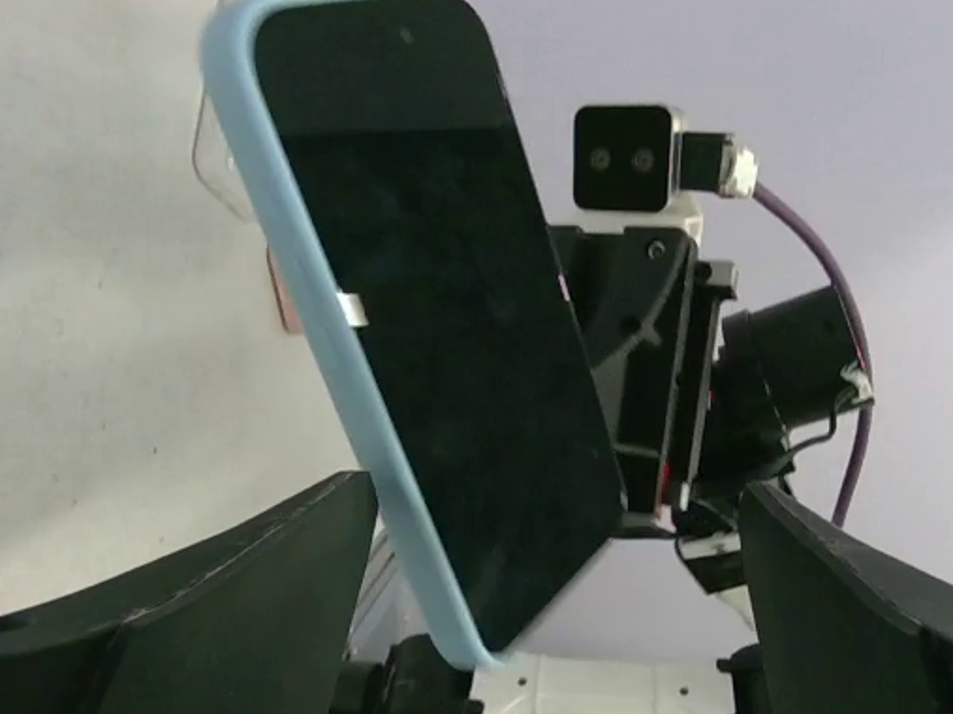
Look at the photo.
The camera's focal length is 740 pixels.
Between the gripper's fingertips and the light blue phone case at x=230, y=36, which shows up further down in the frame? the gripper's fingertips
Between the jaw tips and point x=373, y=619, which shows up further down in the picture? point x=373, y=619
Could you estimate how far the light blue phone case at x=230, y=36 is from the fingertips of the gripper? 101 mm
